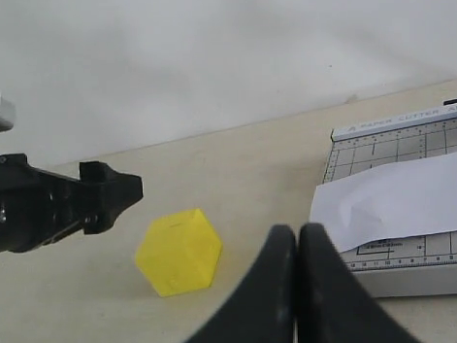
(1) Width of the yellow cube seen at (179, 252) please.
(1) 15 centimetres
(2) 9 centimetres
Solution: (2)
